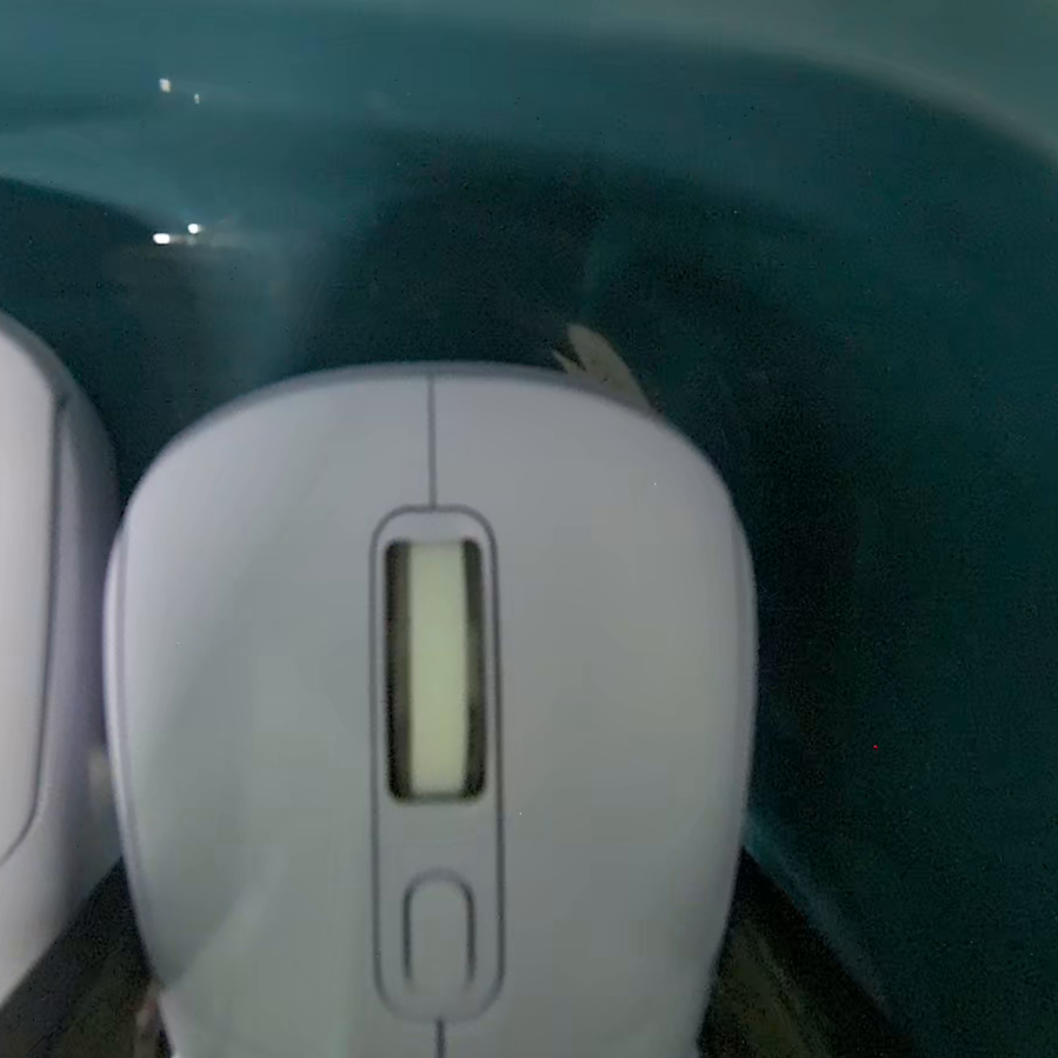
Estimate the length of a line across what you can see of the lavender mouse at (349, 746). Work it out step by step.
Actual size ≈ 5.6 cm
Edges: (112, 746), (751, 746)
Apparent size = 751 - 112 = 639 px
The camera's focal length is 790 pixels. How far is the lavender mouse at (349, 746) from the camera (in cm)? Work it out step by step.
Depth = focal length × actual size / apparent size = 790 × 5.6 / 639 = 6.9 cm
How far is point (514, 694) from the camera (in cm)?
6.8
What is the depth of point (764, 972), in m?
0.073
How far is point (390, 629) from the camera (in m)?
0.068
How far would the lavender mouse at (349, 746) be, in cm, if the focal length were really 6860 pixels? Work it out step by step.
Depth = focal length × actual size / apparent size = 6860 × 5.6 / 639 = 60.1 cm
